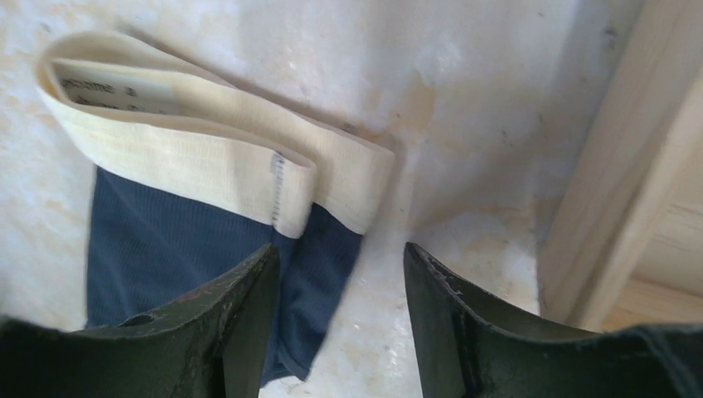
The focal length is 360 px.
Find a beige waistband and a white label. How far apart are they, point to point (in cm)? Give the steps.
Beige waistband: at (206, 143), depth ≈ 13.6 cm
White label: at (113, 90), depth ≈ 14.8 cm
Offset in the image plane ≈ 5.0 cm
Depth offset = 14.8 - 13.6 = 1.2 cm
Total distance = √(offset in the image plane² + depth offset²) = √(5.0² + 1.2²) = 5.1 cm
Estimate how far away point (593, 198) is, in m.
0.089
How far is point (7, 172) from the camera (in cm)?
25.2
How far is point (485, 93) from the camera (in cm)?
11.5
